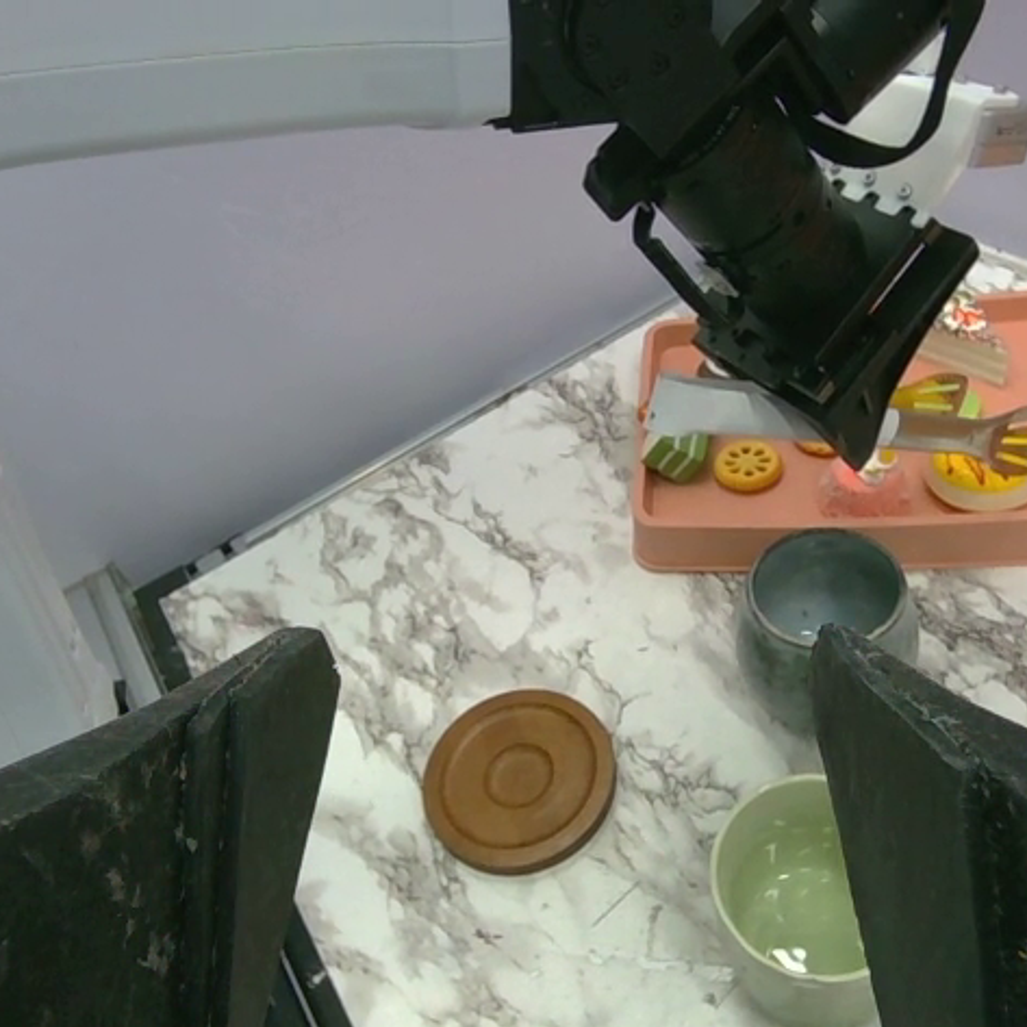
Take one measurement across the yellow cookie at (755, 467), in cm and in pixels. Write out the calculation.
True size ≈ 4.6 cm
Edges: (713, 467), (782, 467)
Size in the image = 782 - 713 = 69 px
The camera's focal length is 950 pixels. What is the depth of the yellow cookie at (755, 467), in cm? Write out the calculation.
Depth = focal length * true size / size in the image = 950 * 4.6 / 69 = 63.3 cm
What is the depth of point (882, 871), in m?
0.111
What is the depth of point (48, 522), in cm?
67.1
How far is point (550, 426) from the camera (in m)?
0.743
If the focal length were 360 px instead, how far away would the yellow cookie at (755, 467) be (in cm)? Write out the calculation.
Depth = focal length * true size / size in the image = 360 * 4.6 / 69 = 24.0 cm
